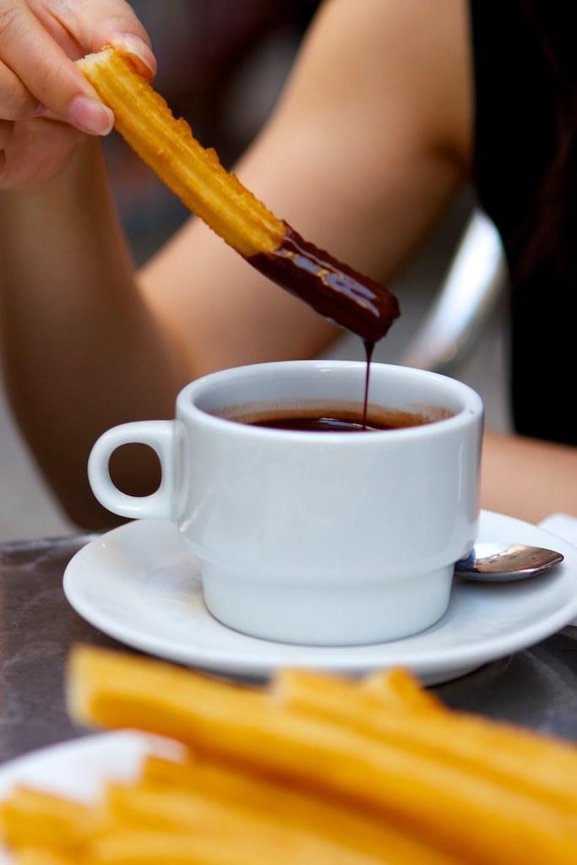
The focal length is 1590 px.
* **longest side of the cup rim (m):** 0.088
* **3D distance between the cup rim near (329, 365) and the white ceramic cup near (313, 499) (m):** 0.084
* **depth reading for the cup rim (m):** 0.489
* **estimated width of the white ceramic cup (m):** 0.076
